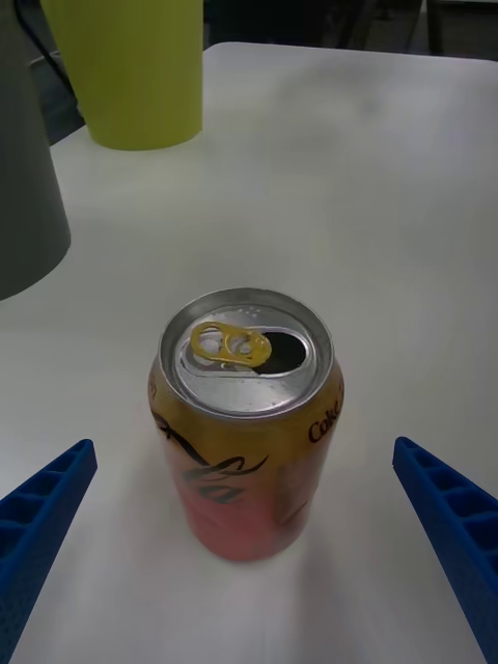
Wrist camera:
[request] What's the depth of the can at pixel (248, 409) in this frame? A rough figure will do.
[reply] It's roughly 12cm from the lens.
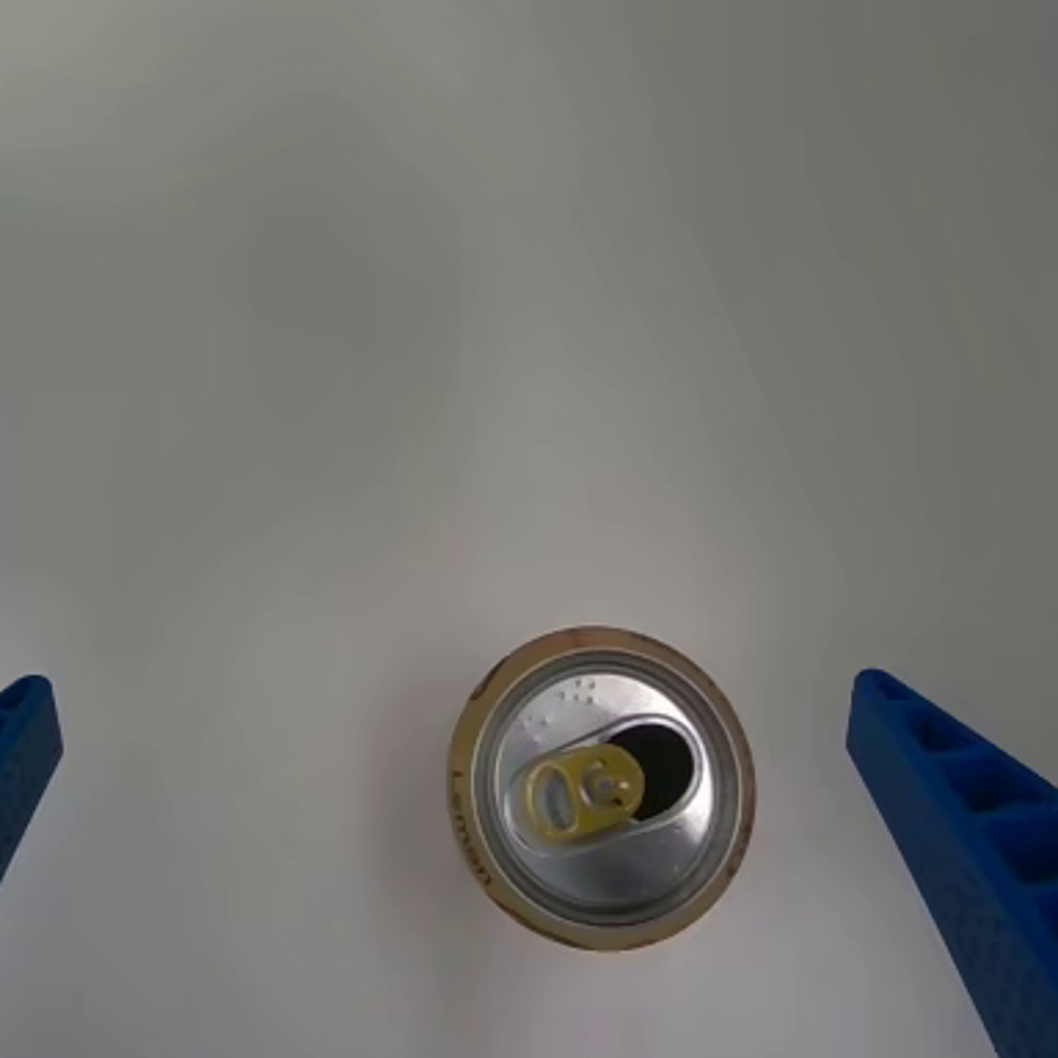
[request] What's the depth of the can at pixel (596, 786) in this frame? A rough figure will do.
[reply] It's roughly 22cm from the lens.
